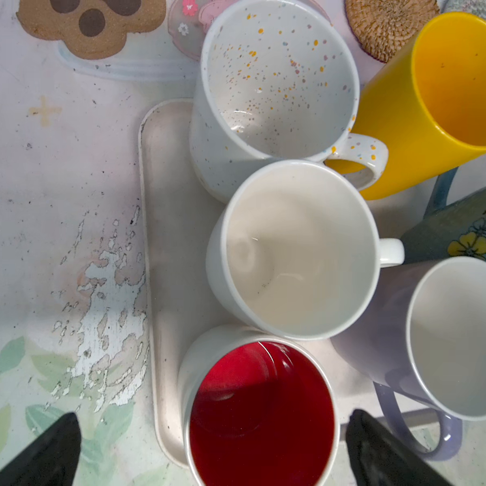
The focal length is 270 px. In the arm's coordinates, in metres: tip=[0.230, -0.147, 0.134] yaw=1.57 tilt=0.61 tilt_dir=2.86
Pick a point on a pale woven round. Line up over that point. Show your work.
Pale woven round: at (385, 22)
Where the gripper would land: (198, 374)
Offset right in the image ≈ 0.197 m
Offset up in the image ≈ 0.289 m
Image right, in the arm's axes = (cos(yaw), sin(yaw)) = (cos(1.57), sin(1.57)) = (0.001, 1.000)
Image up, in the arm's axes = (-sin(yaw), cos(yaw)) = (-1.000, 0.001)
Move = offset right × image right + offset up × image up = 0.197 × (0.001, 1.000) + 0.289 × (-1.000, 0.001) = (-0.289, 0.197) m
Target = tip + move = (0.230, -0.147) + (-0.289, 0.197) = (-0.059, 0.050) m
Distance to move = √((-0.289)² + 0.197²) = 0.350 m
Lined up before moving (within 0.02 m)? 0.350 ≥ 0.02, so no
